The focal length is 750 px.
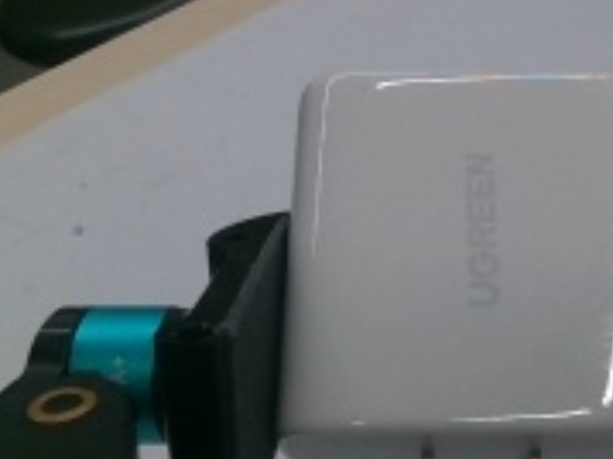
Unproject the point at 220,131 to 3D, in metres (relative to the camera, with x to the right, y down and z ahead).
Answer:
(-0.043, -0.051, 0.402)

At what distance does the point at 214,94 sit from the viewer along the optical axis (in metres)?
0.430

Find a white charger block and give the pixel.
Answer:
(474,272)

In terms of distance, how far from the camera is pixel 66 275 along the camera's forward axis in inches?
13.40

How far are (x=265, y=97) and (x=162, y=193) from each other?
8.6 centimetres

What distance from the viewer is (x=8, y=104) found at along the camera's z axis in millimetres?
459

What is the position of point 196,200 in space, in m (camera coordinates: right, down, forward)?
(-0.050, -0.013, 0.365)

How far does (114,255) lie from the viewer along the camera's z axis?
0.346 meters

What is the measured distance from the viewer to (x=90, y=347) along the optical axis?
8.3 cm

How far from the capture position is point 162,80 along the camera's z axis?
1.461ft

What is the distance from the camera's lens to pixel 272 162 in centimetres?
37.8

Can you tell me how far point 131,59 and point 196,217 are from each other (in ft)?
0.533

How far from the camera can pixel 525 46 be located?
427mm

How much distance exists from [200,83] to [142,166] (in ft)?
0.244
